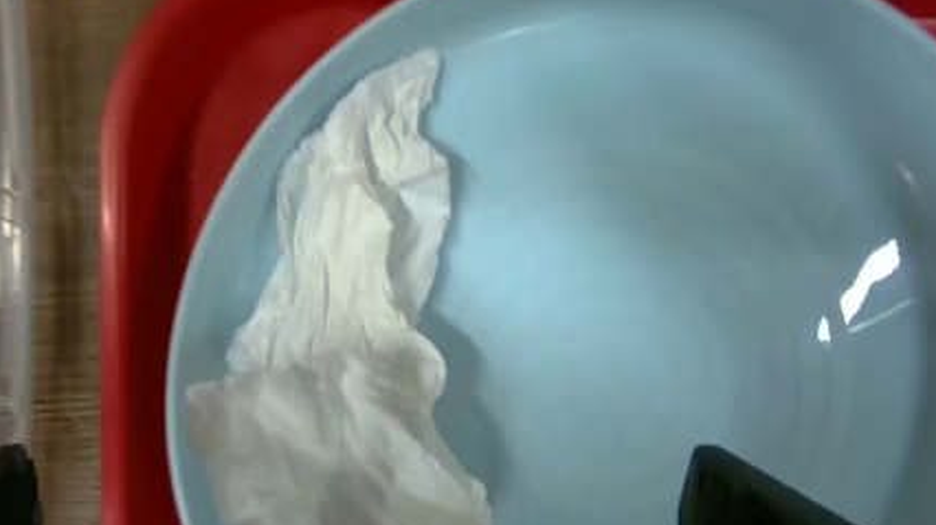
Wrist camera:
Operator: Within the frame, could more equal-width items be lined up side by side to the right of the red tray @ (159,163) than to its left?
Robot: Yes
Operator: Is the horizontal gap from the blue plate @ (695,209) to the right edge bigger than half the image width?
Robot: No
